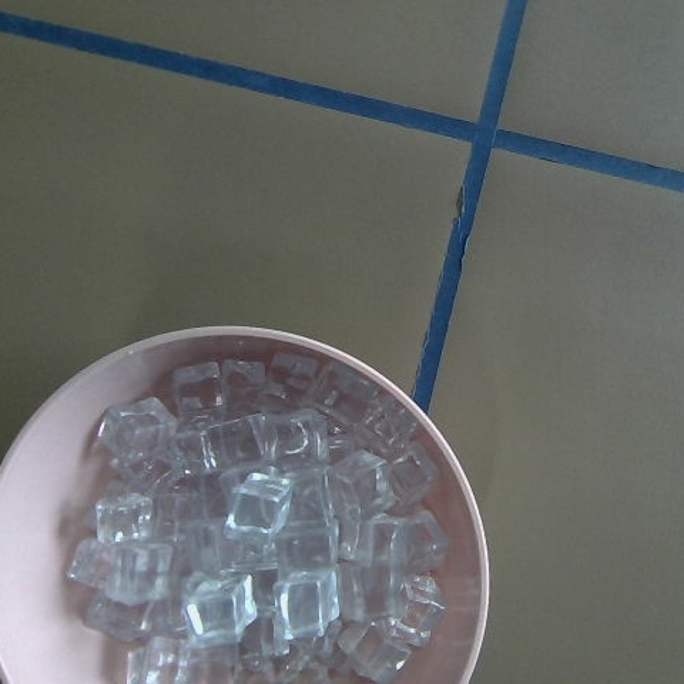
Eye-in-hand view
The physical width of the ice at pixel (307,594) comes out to 27 millimeters.
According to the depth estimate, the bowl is 285 millimeters from the camera.
